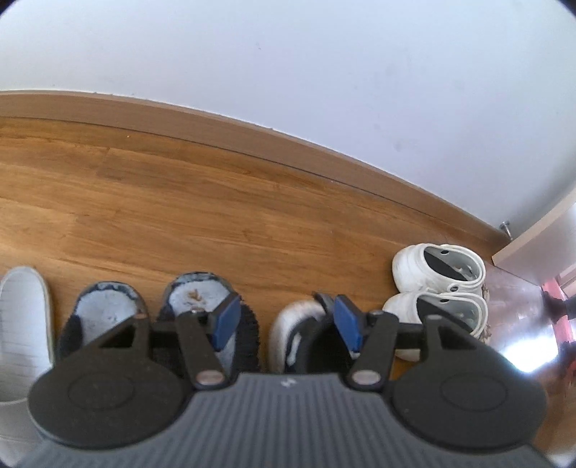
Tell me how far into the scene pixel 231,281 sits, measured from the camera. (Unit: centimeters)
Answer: Looks like 28 cm.
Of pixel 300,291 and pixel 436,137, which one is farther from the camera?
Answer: Pixel 436,137, I'd say.
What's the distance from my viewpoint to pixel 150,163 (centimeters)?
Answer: Close to 30 cm.
